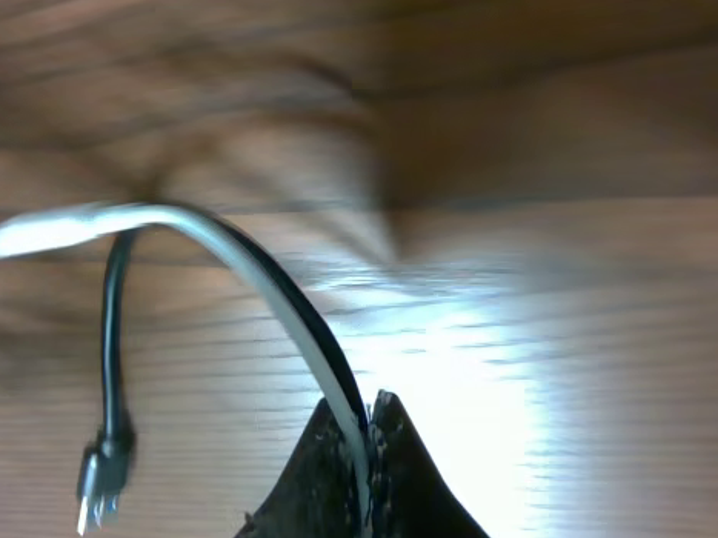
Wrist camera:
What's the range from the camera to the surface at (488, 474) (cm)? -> 14.1 cm from the camera.
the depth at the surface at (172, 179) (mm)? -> Roughly 125 mm.
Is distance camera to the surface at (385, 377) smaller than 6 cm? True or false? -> false
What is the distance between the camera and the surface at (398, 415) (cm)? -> 8.3 cm.
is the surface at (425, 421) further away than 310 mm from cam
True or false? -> false
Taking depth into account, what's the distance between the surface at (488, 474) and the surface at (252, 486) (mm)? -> It's about 74 mm.
